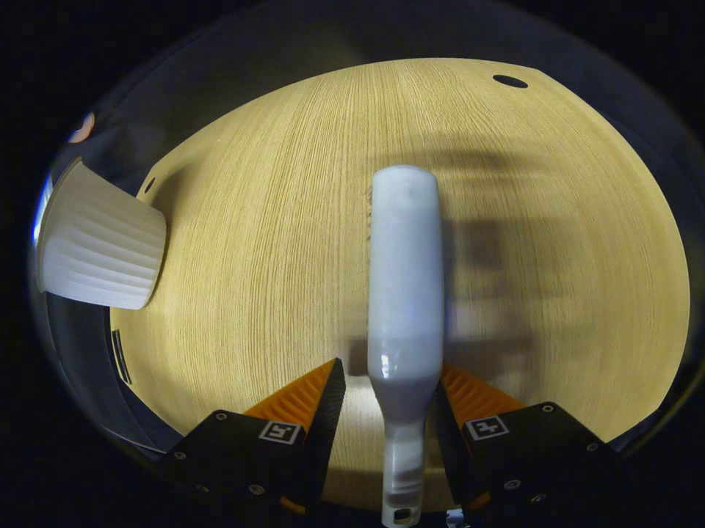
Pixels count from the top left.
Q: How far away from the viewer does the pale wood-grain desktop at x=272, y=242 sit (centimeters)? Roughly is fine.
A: The camera is 20 cm from the pale wood-grain desktop at x=272, y=242.
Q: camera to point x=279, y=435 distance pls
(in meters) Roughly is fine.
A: That's 0.06 m.
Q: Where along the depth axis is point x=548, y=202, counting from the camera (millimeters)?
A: Its depth is about 126 mm.
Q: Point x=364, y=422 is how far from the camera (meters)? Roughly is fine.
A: That's 0.13 m.
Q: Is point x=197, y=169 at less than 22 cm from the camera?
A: No
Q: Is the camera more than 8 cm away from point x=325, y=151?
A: Yes
